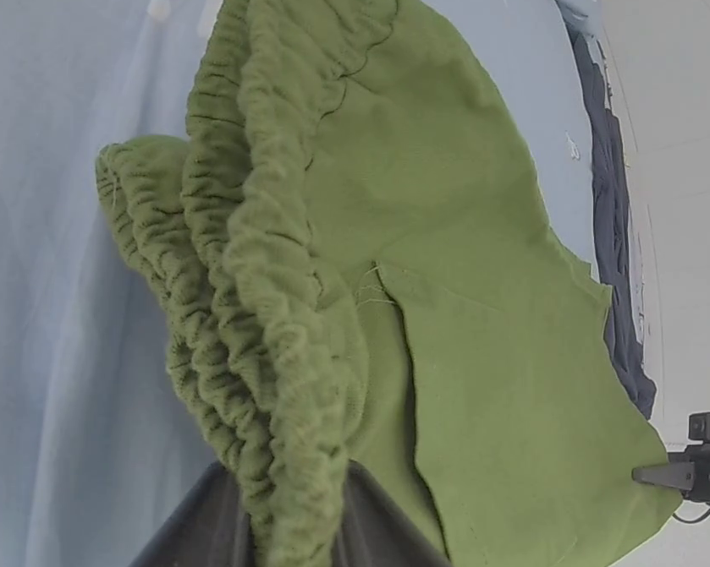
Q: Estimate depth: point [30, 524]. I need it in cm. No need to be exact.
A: about 8 cm
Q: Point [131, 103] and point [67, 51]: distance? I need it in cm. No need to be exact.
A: about 2 cm
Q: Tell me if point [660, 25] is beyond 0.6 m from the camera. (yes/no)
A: yes
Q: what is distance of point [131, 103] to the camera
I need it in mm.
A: about 104 mm
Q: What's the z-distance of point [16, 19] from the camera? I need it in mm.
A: about 80 mm
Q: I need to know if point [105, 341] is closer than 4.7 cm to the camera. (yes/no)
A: no
